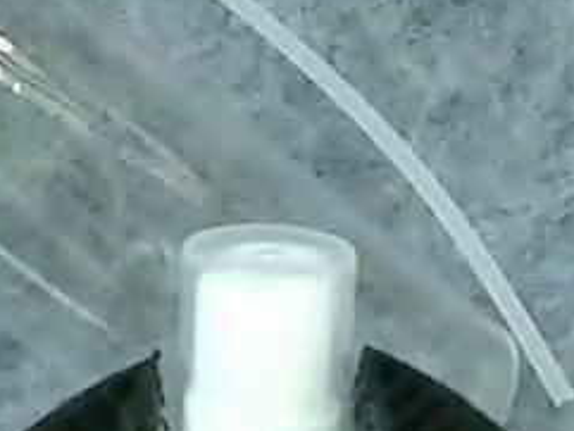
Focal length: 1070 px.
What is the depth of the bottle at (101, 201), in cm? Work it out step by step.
Real size ≈ 4.7 cm
Edge pixels: (18, 328), (181, 82)
Apparent size = √((181 - 18)² + (328 - 82)²) = 295 px
Distance = focal length × real size / apparent size = 1070 × 4.7 / 295 = 17.0 cm
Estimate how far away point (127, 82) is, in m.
0.161
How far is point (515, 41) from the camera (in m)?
0.156
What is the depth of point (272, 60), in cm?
15.9
